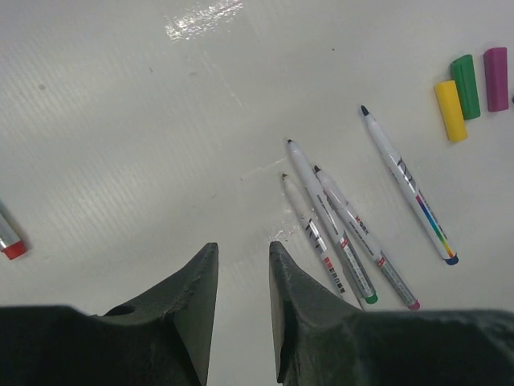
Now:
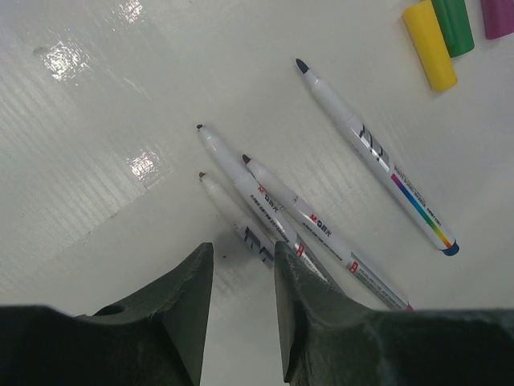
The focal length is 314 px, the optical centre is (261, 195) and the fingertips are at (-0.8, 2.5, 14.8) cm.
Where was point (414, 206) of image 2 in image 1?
[429, 221]
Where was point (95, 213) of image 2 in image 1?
[199, 191]
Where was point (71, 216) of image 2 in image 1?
[182, 191]
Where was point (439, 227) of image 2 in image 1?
[446, 240]
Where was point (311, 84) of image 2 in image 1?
[368, 123]
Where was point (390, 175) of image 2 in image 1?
[415, 196]
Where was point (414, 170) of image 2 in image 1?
[431, 195]
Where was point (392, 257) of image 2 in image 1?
[408, 260]
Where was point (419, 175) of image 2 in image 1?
[434, 199]
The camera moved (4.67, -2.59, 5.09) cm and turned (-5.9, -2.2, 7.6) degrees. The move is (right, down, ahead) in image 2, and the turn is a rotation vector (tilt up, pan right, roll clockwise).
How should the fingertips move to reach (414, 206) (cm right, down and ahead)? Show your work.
Same point in image 1: (429, 221)
Lens distortion: small
Without the rotation = (429, 221) rotated by (5.9, 2.2, -7.6) degrees = (445, 165)
Shift in y = 165 - 206 = -41 px
Pixels from centre = 165 - 195 = -30 px
Depth = (focal length * move down - pixels from centre * move ahead) / shift = (314 * (-2.59) - (-30) * 5.09) / (-41) = (-813.26 - (-152.7)) / (-41) = -660.56 / (-41) = 16.1 cm
Right of the camera ~ 8.0 cm
Down from the camera ~ 0.5 cm
Offset = (right, down, depth) - fingertips = (8.0, 0.5, 16.1) - (-0.8, 2.5, 14.8) = (8.8, -2.0, 1.3) cm
Is that point where the fingertips would close? no
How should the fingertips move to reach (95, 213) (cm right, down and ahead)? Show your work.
Same point in image 1: (199, 191)
Lens distortion: small
Without the rotation = (199, 191) rotated by (5.9, 2.2, -7.6) degrees = (209, 166)
Shift in x = 209 - 95 = 114 px
Pixels from centre = 209 - 261 = -52 px
Depth = (focal length * move right - pixels from centre * move ahead) / shift = (314 * 4.67 - (-52) * 5.09) / 114 = (1466.38 - (-264.68)) / 114 = 1731.06 / 114 = 15.2 cm
Right of the camera = (x - centre x) * depth / focal length = (95 - 261) * 15.2 / 314 = -8.0 cm
Down from the camera = (y - centre y) * depth / focal length = (213 - 195) * 15.2 / 314 = 0.9 cm
Offset = (right, down, depth) - fingertips = (-8.0, 0.9, 15.2) - (-0.8, 2.5, 14.8) = (-7.2, -1.6, 0.4) cm
Is that point where the fingertips would close? no
